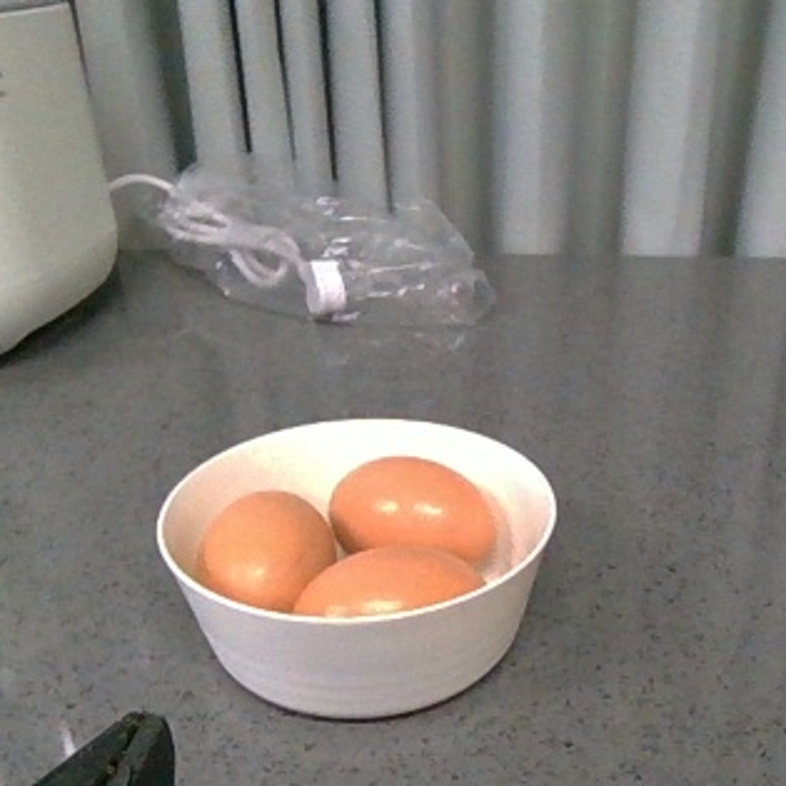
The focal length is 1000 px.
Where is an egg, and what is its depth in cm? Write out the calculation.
Location: (412, 505)
Endpoints: (333, 499), (497, 516)
Size in the image = √((497 - 333)² + (516 - 499)²) = 165 px
True size ≈ 5.4 cm
Distance = focal length · true size / size in the image = 1000 · 5.4 / 165 = 32.7 cm
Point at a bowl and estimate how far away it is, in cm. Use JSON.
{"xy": [360, 652], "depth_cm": 25.9}
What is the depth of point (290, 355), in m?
0.534
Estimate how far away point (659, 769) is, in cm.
27.1
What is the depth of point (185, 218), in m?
0.659
